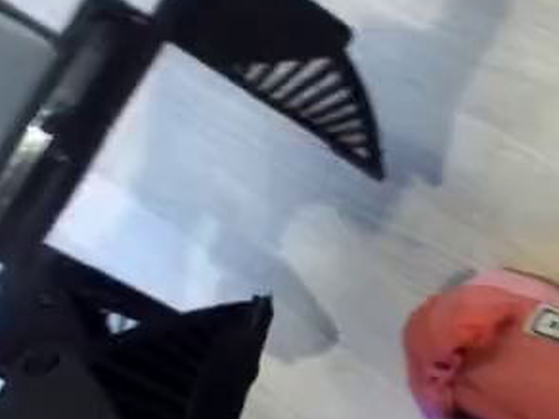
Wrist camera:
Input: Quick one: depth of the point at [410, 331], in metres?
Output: roughly 0.281 metres
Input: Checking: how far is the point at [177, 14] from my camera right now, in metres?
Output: roughly 0.248 metres
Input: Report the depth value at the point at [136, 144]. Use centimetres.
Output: roughly 45.1 centimetres
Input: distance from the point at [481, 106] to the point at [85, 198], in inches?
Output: roughly 10.2 inches
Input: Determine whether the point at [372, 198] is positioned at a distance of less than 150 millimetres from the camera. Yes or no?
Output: no
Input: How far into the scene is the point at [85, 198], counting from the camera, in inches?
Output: roughly 18.6 inches
